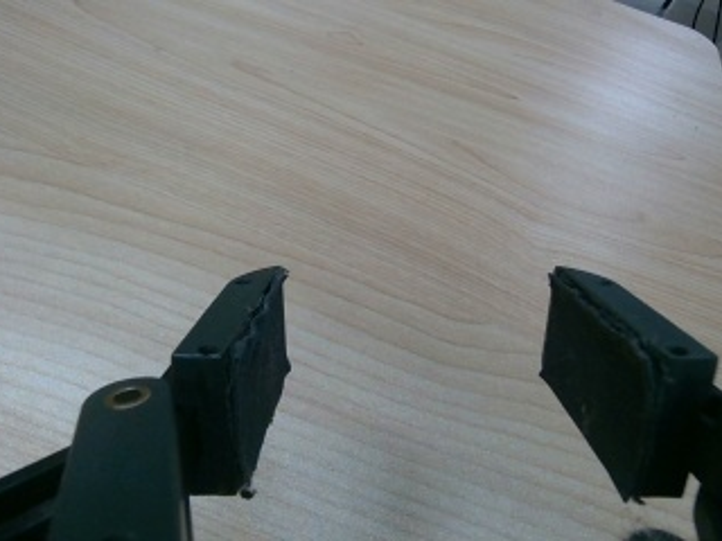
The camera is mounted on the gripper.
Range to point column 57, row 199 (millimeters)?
181 millimeters
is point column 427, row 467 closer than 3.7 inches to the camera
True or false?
False
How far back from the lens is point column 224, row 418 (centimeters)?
7 centimeters
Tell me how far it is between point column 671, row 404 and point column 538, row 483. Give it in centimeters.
9 centimeters
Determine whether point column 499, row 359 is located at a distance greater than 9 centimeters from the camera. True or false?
True
